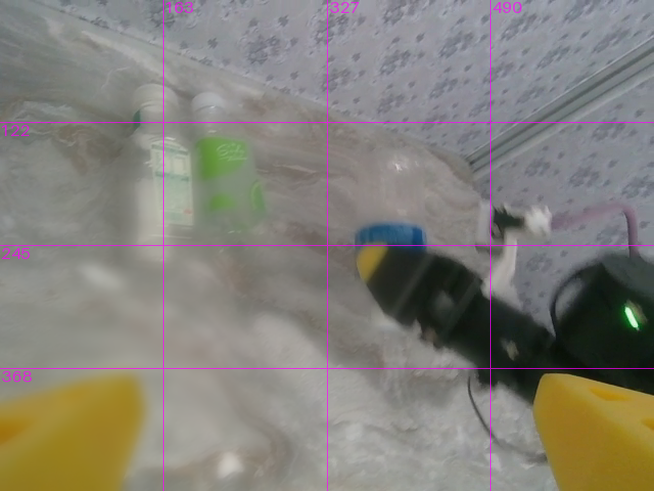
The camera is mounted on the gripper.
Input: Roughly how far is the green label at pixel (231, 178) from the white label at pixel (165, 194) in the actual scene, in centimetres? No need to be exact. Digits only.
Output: 7
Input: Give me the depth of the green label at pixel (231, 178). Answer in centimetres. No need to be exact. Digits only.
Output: 35
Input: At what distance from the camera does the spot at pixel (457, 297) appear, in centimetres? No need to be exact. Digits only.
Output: 29
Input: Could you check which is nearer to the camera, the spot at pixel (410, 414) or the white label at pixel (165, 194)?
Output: white label at pixel (165, 194)
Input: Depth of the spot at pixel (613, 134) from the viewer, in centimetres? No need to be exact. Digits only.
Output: 68
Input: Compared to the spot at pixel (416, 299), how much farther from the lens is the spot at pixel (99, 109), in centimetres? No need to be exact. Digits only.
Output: 7
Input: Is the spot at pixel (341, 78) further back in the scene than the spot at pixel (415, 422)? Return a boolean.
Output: true
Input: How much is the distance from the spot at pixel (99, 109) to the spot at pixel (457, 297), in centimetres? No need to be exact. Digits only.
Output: 35
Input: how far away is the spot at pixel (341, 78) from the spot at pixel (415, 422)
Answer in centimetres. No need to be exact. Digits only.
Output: 46
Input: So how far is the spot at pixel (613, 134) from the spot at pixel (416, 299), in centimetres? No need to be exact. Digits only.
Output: 62
